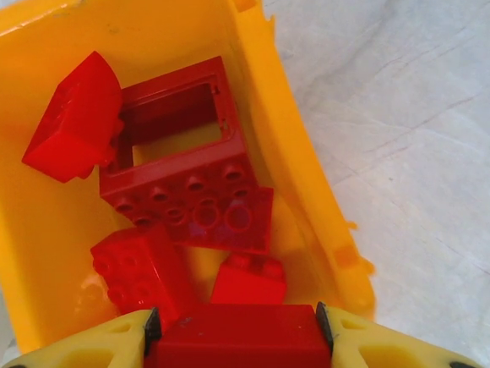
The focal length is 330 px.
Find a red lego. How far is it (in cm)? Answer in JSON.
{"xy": [79, 122], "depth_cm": 12.9}
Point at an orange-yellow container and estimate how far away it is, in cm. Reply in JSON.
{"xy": [42, 223], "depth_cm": 13.4}
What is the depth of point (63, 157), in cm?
13.1
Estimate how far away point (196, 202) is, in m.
0.150
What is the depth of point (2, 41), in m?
0.120
